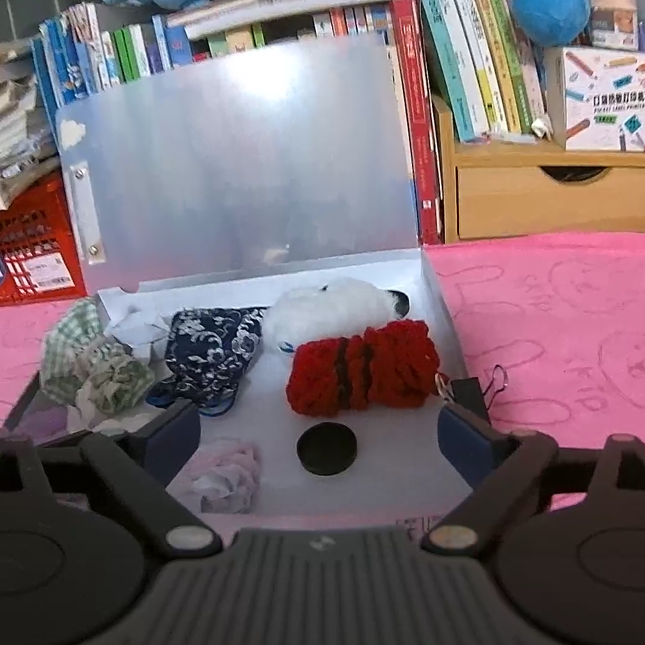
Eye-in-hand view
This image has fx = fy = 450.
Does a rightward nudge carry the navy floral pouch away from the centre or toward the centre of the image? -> Toward the centre
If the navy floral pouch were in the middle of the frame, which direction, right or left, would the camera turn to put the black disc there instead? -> Right
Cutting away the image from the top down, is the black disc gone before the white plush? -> No
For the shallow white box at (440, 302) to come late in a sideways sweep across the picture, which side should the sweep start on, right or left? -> Left
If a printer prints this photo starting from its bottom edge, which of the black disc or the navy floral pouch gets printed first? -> The black disc
